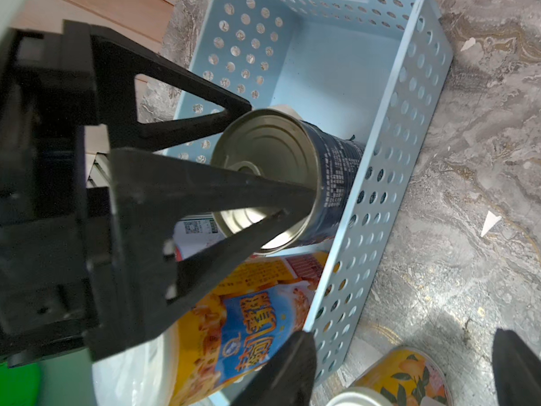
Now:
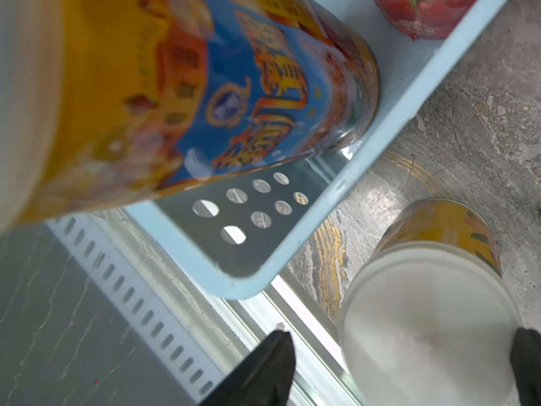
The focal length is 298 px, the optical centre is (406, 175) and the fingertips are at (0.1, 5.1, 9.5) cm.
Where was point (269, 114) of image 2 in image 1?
[254, 340]
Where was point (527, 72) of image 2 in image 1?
[424, 248]
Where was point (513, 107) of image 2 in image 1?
[423, 272]
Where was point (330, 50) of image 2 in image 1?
[298, 285]
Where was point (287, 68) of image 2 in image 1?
[262, 315]
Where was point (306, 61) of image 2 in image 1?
[279, 302]
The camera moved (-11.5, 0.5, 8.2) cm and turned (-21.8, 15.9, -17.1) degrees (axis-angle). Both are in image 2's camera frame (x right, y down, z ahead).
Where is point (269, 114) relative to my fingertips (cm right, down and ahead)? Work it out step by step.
In image 1: (254, 340)
Lens distortion: small
Corrected for the turn = (254, 340) rotated by (21.8, -15.9, 17.1) degrees = (123, 165)
Shift in x = 123 - 269 = -146 px
Pixels from centre = 123 - 406 = -283 px
Depth = (focal length × move right - pixels from centre × move ahead) / shift = (298 × (-11.5) - (-283) × 8.2) / (-146) = (-3427 - (-2320.6)) / (-146) = -1106.4 / (-146) = 7.6 cm
Right of the camera ≈ -3.5 cm
Down from the camera ≈ -1.4 cm
From the fingertips = (right, down, depth) - fingertips = (-3.5, -1.4, 7.6) - (0.1, 5.1, 9.5) = (-3.6, -6.5, -1.9) cm
Would closing now pinch that exact spot? no
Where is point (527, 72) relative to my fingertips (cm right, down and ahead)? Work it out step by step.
In image 1: (424, 248)
Lens distortion: small
Corrected for the turn = (424, 248) rotated by (21.8, -15.9, 17.1) degrees = (335, 124)
Shift in x = 335 - 527 = -192 px
Pixels from centre = 335 - 406 = -71 px
Depth = (focal length × move right - pixels from centre × move ahead) / shift = (298 × (-11.5) - (-71) × 8.2) / (-192) = (-3427 - (-582.2)) / (-192) = -2844.8 / (-192) = 14.8 cm
Right of the camera ≈ 6.0 cm
Down from the camera ≈ -4.7 cm
From the fingertips = (right, down, depth) - fingertips = (6.0, -4.7, 14.8) - (0.1, 5.1, 9.5) = (5.9, -9.8, 5.3) cm
Would closing now pinch that exact spot? no
